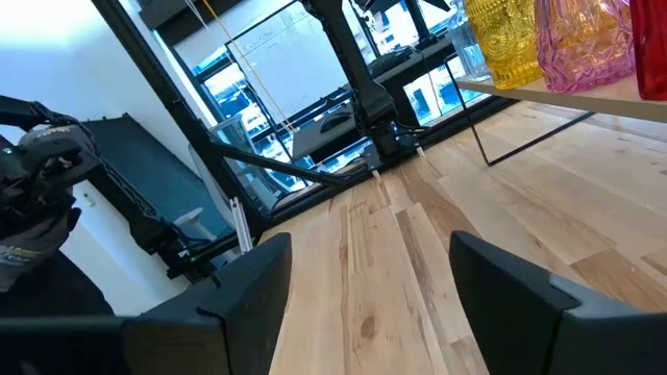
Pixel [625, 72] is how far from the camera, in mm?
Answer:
220 mm
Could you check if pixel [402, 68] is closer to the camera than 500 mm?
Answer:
No
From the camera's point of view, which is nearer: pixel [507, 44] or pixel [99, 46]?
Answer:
Pixel [507, 44]
